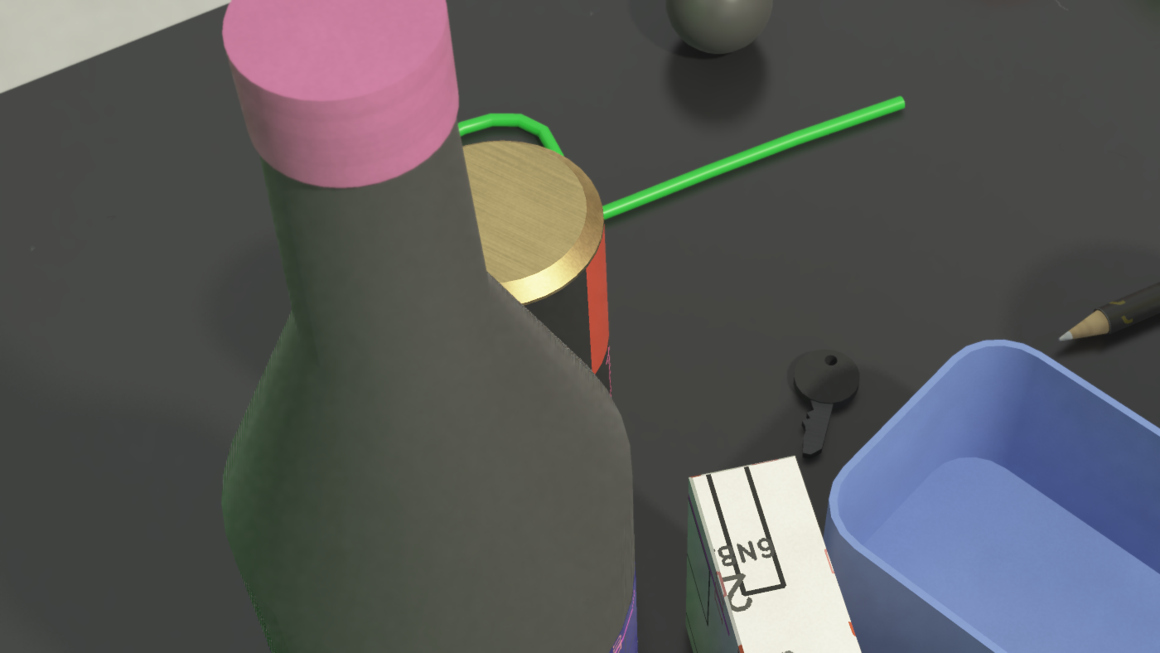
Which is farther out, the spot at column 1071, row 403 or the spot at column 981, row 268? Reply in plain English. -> It would be the spot at column 981, row 268.
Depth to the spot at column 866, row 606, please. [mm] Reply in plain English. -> 477 mm from the camera.
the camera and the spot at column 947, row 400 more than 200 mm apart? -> Yes.
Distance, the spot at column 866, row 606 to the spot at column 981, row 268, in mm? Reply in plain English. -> That's roughly 156 mm.
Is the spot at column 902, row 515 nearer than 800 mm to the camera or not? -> Yes.
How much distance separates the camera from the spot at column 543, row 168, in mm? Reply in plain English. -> About 444 mm from the camera.
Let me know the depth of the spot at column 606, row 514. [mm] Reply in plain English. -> I'd say 319 mm.
